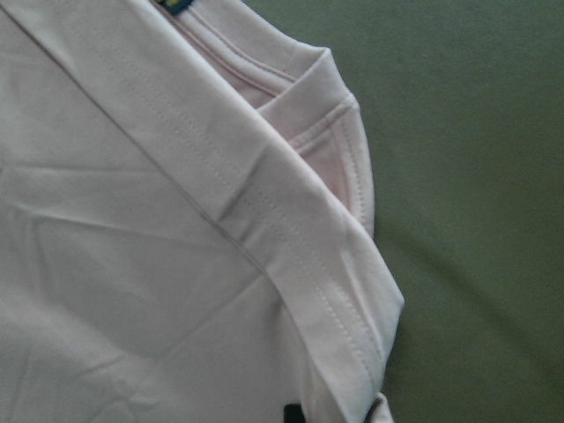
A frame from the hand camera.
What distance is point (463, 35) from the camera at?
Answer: 15.7 cm.
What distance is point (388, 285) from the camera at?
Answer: 14.6 cm.
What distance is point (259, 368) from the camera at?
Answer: 15.2 cm.
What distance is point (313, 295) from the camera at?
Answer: 14.7 cm.
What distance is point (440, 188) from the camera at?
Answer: 15.3 cm.
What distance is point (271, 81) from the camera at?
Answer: 15.7 cm.
